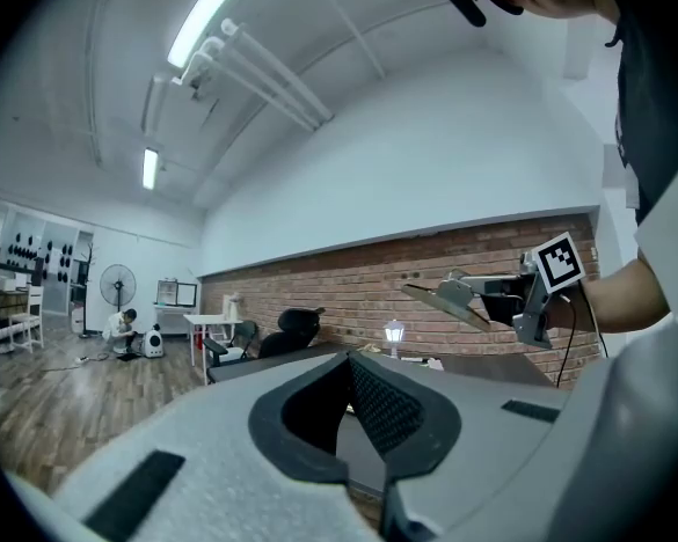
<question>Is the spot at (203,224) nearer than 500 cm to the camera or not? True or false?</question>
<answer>True</answer>
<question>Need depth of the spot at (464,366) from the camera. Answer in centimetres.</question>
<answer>The spot at (464,366) sits about 61.4 cm away.</answer>
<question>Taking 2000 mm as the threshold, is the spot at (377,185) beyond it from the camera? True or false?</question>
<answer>False</answer>
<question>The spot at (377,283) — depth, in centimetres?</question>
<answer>The depth is 108.2 cm.</answer>
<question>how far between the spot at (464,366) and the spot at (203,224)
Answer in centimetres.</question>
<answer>roughly 504.2 cm</answer>
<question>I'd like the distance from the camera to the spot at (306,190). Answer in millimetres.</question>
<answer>Approximately 1392 mm.</answer>
